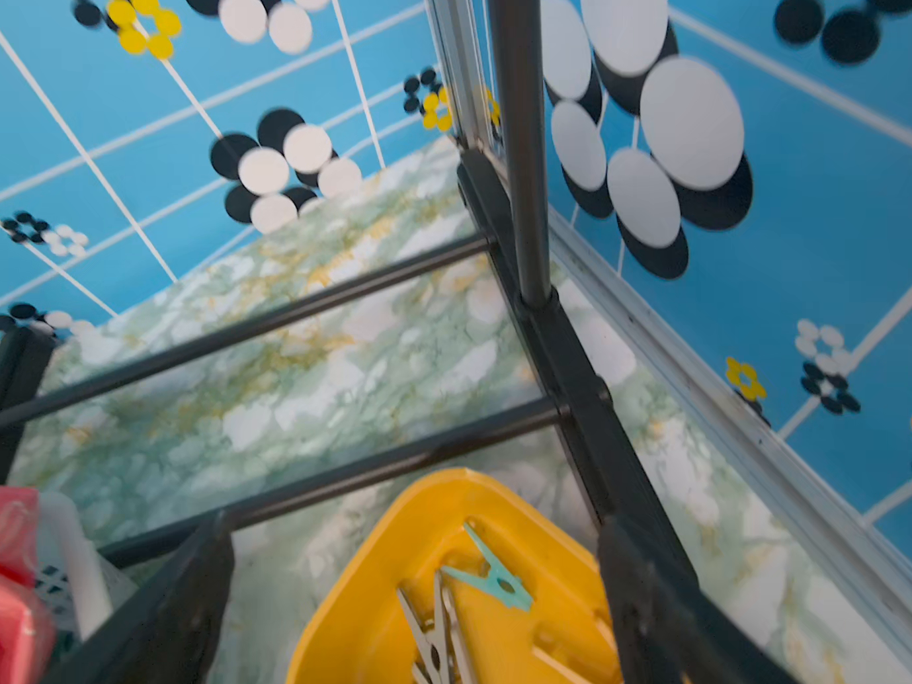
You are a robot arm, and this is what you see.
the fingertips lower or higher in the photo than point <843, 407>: Lower.
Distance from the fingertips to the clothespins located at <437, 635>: 21.9 cm.
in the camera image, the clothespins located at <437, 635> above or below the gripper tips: Below.
